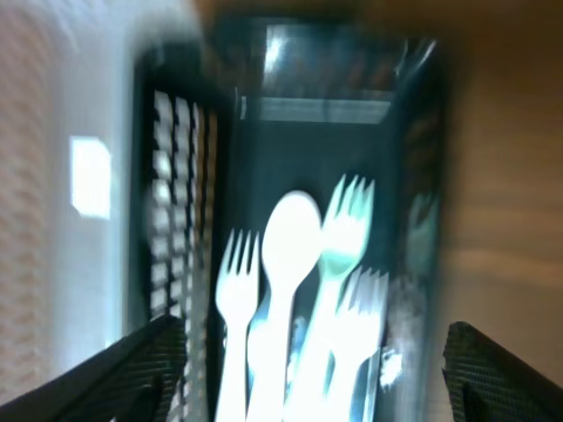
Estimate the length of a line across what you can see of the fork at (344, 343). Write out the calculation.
Actual size ≈ 2.7 cm
Edges: (328, 340), (374, 351)
Size in the image = √((374 − 328)² + (351 − 340)²) = 47 px
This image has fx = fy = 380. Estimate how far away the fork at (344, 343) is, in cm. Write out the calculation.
Depth = focal length × actual size / size in the image = 380 × 2.7 / 47 = 21.8 cm
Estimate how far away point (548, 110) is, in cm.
20.5
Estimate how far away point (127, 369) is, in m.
0.072
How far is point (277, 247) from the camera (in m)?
0.220
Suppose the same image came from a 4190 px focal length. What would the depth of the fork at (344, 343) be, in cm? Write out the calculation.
Depth = focal length × actual size / size in the image = 4190 × 2.7 / 47 = 240.7 cm
